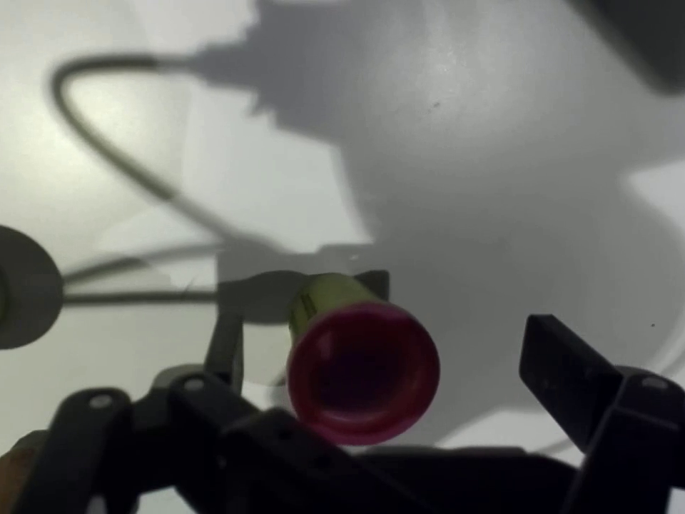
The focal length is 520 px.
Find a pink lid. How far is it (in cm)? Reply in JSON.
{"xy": [364, 359], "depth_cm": 17.5}
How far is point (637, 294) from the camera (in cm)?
24.0
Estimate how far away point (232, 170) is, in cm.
20.3
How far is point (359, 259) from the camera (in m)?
0.22
